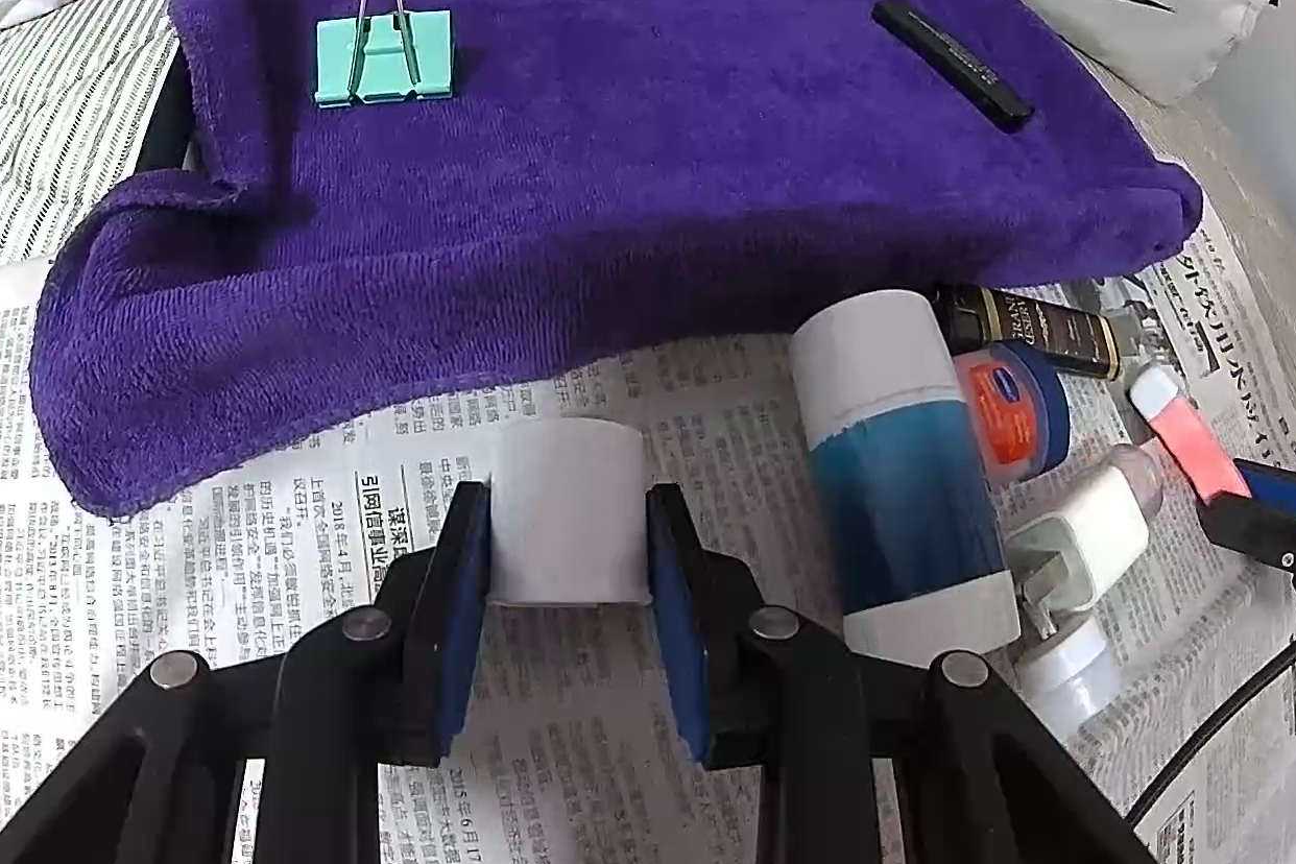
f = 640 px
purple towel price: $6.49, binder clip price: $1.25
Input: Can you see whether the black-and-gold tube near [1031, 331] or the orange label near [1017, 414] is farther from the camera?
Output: the black-and-gold tube
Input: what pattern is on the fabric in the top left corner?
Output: stripes
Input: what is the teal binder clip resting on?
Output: towel
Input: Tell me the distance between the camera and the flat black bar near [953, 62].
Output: approx. 20.6 cm
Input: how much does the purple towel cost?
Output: $6.49
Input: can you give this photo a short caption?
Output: gripper holding a white cylinder
